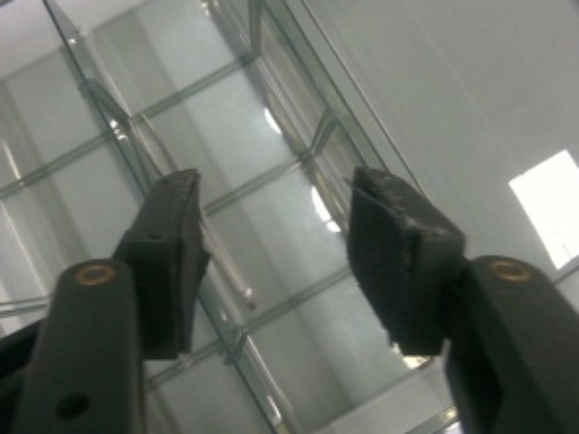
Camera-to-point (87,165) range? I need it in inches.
6.7 inches
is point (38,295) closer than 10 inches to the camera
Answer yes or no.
yes
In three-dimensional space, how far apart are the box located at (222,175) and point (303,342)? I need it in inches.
2.9 inches
